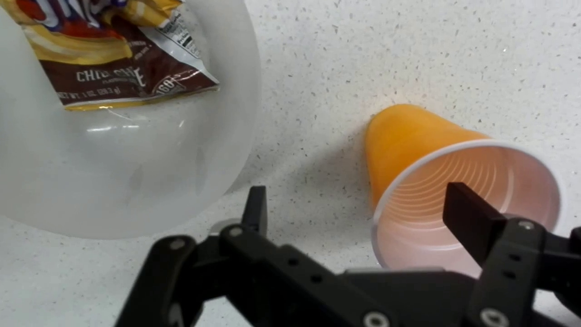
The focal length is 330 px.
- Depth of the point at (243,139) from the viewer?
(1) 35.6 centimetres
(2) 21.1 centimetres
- 2
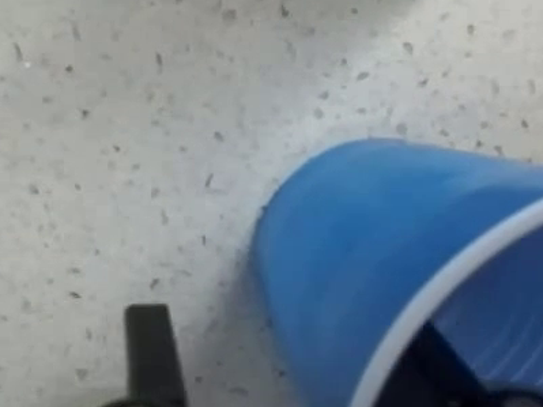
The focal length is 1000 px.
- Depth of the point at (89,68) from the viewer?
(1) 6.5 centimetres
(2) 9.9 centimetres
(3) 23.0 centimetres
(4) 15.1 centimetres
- 3
